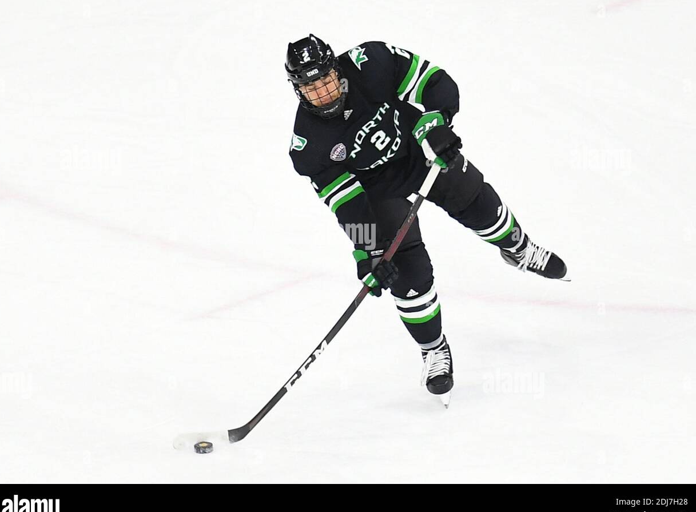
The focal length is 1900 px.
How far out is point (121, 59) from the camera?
484 inches

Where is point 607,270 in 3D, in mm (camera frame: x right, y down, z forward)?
(1270, 73, 9275)

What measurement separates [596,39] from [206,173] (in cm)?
253

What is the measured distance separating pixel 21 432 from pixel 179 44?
5.93 meters

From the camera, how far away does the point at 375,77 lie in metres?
6.99

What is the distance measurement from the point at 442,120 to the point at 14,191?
4.48 meters

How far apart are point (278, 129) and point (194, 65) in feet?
2.87

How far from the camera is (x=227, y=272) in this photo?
9741 mm

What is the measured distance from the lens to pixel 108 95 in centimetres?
1200

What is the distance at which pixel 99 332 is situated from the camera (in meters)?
8.58

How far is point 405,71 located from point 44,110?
5.17 meters

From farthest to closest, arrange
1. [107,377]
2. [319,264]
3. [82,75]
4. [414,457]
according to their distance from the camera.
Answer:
[82,75], [319,264], [107,377], [414,457]

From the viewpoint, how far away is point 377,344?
330 inches

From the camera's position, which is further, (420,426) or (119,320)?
(119,320)

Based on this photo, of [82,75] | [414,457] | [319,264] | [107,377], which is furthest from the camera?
[82,75]

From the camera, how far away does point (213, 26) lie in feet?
41.0

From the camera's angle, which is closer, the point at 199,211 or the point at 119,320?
the point at 119,320

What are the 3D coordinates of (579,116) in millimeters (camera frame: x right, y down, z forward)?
(1337, -805, 10942)

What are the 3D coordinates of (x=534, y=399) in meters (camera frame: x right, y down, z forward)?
(0.69, 0.53, 7.05)

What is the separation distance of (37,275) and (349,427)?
3.16m

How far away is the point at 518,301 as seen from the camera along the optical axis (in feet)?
29.6

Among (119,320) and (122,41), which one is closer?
(119,320)

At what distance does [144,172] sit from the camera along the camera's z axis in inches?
436
